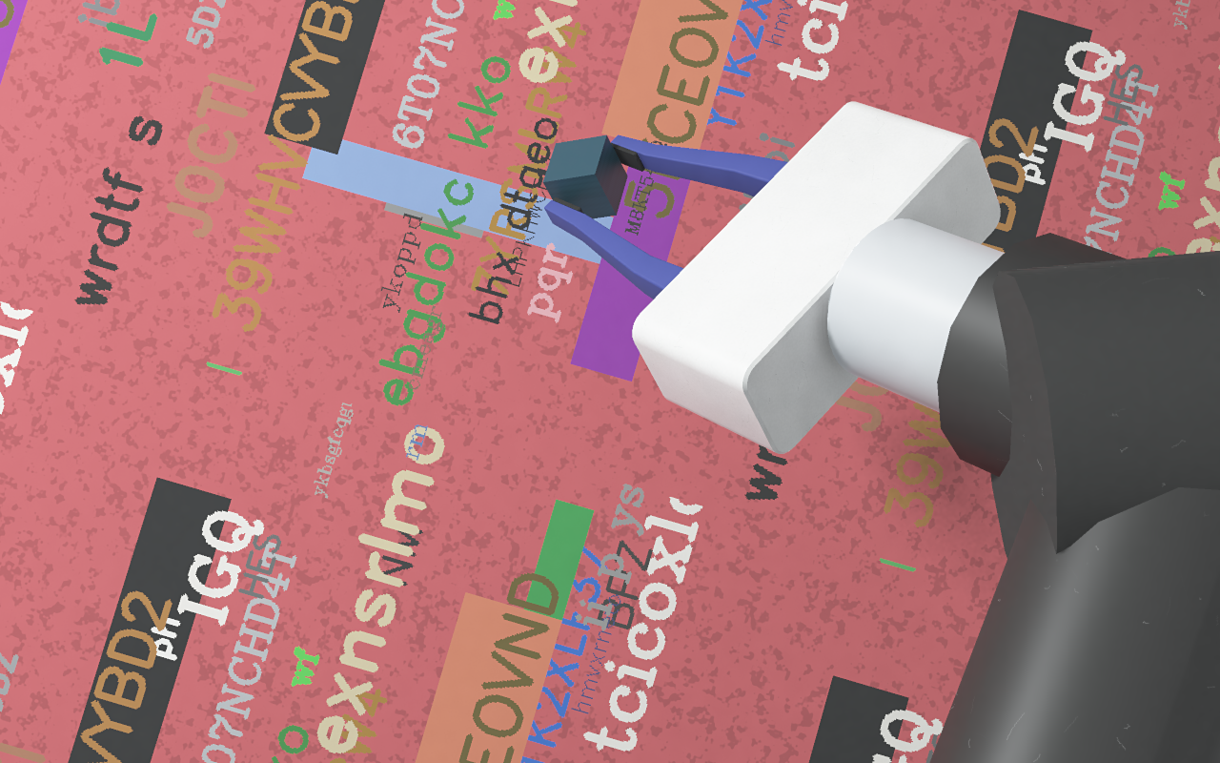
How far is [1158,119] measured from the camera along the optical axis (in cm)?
100.6

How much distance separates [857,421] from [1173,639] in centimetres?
41.5

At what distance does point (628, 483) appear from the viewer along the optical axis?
99.0 centimetres

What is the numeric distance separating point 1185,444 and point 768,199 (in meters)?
0.210

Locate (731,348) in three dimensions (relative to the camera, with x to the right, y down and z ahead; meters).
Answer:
(0.040, -0.011, 0.714)

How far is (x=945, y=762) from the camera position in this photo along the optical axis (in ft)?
1.951

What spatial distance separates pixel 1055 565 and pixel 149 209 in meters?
0.541

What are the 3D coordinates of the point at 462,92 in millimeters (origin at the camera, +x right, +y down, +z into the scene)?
(-69, -135, 1008)

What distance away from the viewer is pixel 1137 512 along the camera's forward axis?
597 millimetres

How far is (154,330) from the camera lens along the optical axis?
0.997m

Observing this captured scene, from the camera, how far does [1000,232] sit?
100.1 cm

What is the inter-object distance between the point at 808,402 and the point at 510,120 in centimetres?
32.6

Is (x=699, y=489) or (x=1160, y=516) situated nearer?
(x=1160, y=516)

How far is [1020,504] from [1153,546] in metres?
0.064

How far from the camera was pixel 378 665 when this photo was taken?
982mm

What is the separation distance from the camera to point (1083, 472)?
23.37 inches

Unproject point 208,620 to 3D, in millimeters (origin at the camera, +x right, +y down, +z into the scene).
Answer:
(-183, 109, 984)

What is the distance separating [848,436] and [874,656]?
3.97 inches

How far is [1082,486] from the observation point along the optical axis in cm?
59.5

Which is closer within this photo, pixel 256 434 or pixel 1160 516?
pixel 1160 516
